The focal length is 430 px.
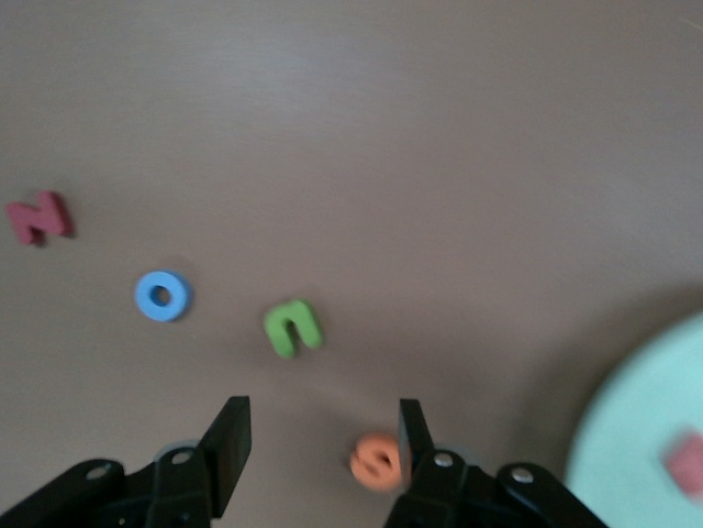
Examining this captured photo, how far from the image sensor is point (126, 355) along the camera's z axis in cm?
22.3

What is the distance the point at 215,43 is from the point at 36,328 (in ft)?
0.570

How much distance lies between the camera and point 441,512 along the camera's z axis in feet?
0.290

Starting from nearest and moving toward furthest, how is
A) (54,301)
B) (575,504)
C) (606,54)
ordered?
(575,504) → (606,54) → (54,301)

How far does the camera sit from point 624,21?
0.196 m

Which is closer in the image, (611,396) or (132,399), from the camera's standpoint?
(611,396)

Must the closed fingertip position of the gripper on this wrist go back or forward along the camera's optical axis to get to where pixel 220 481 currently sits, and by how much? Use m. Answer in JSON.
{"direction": "back", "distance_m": 0.040}

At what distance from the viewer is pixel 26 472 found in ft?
0.767

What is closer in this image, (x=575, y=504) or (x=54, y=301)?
(x=575, y=504)

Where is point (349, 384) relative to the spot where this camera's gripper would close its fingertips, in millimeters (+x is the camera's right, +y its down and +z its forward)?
(9, 2, 58)

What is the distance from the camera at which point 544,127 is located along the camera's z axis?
20.3 cm

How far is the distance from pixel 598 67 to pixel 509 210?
7.8 cm

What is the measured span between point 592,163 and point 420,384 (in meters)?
0.139

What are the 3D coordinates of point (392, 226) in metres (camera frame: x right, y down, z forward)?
(0.019, -0.020, 0.211)

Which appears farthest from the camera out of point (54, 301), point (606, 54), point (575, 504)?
point (54, 301)

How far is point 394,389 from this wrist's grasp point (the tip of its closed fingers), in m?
0.067

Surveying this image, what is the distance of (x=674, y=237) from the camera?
8.15 inches

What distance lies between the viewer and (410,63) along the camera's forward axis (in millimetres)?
201

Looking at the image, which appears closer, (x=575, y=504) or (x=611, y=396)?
(x=575, y=504)

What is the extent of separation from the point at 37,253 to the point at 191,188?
0.291 ft

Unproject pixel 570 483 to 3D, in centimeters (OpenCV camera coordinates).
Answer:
(10.1, 10.2, 19.7)

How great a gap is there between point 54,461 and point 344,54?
0.265 meters

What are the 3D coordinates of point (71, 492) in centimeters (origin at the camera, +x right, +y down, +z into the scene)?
(-6.7, 5.4, 10.0)

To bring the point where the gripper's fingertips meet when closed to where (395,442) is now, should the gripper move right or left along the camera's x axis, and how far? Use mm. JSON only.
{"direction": "right", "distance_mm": 33}

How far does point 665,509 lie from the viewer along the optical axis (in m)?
0.220

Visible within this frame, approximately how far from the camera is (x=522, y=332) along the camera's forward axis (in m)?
0.215

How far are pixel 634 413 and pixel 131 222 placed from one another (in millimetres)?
270
